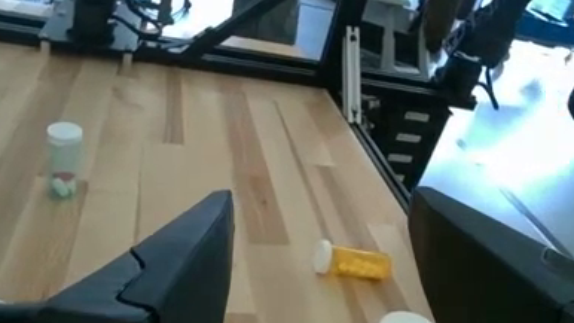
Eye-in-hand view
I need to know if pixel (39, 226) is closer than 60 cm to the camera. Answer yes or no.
Yes

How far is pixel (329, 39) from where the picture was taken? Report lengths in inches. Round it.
29 in

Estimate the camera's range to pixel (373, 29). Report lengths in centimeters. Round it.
227 cm

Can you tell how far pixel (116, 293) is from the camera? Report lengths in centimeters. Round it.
6 cm

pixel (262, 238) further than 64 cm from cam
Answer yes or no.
No

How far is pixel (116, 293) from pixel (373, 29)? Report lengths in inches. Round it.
92 in

